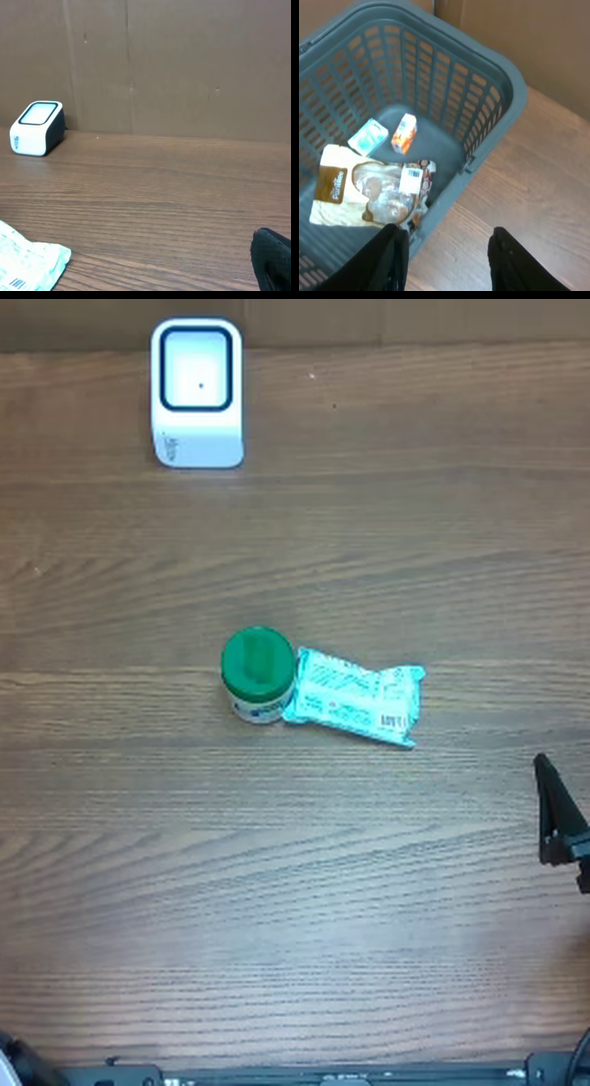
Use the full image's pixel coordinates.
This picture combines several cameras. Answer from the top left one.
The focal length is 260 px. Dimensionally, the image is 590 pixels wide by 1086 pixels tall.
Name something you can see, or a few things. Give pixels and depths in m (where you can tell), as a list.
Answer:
- barcode (17, 283)
- cardboard wall (194, 65): 0.565 m

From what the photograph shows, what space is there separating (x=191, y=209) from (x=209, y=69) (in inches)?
12.22

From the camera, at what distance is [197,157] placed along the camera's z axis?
543 millimetres

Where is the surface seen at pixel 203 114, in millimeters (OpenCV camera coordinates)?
(132, -71, 605)

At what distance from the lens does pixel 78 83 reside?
0.635 m

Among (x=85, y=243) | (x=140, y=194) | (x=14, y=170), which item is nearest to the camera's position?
(x=85, y=243)

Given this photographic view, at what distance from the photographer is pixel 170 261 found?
1.019 feet

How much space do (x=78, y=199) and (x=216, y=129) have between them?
14.00 inches

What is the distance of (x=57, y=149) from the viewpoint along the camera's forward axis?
1.931 ft

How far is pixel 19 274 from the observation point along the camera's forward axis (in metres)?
0.272

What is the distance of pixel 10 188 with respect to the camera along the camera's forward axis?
1.470 feet

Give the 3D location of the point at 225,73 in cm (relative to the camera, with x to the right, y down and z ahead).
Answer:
(16.7, -15.0, 56.0)

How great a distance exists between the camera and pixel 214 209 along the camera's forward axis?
0.398 meters

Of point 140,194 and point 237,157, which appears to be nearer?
point 140,194

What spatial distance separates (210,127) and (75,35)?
1.228 ft

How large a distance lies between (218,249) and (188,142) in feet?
1.007

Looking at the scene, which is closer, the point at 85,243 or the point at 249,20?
the point at 85,243

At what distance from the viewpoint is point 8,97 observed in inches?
27.34
